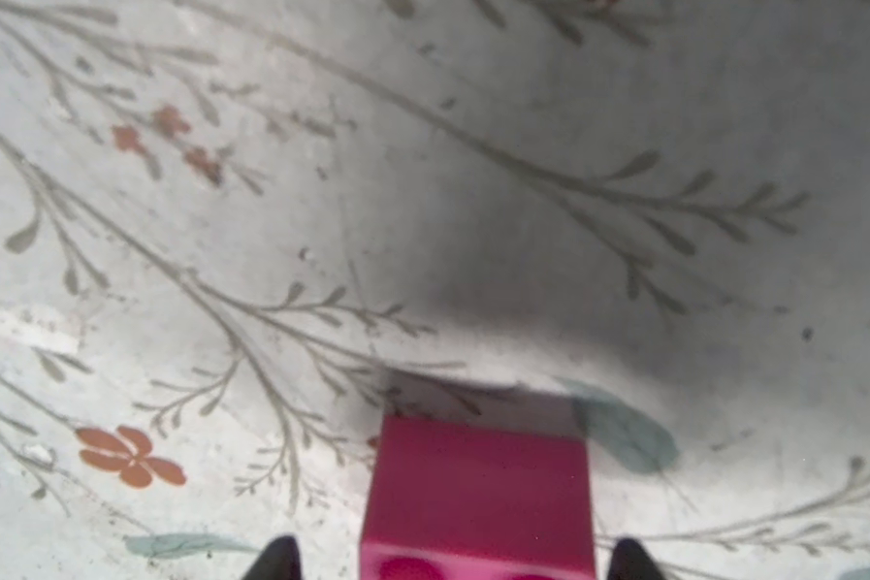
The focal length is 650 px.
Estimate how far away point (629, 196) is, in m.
0.074
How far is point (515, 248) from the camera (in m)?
0.079
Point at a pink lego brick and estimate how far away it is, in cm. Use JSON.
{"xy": [480, 501], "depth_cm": 9.0}
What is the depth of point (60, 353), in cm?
9.9
